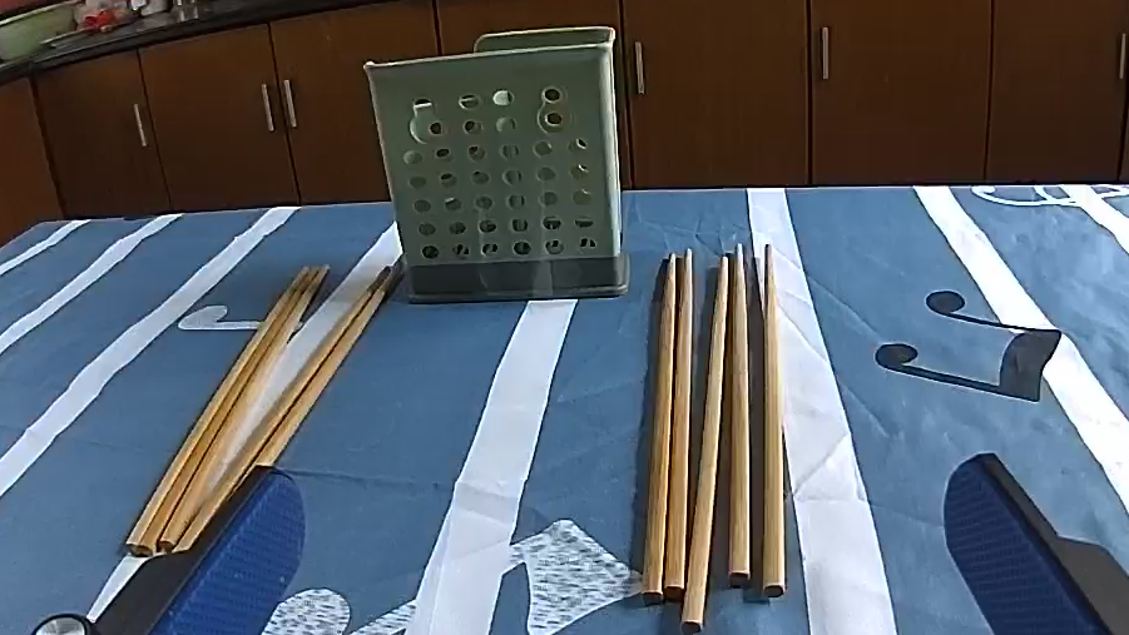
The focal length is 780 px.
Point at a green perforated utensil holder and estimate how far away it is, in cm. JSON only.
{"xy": [499, 142], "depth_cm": 40.7}
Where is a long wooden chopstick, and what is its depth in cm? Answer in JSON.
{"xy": [665, 328], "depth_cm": 39.2}
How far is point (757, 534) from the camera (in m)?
0.261
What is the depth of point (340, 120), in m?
1.594
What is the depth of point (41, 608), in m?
0.215
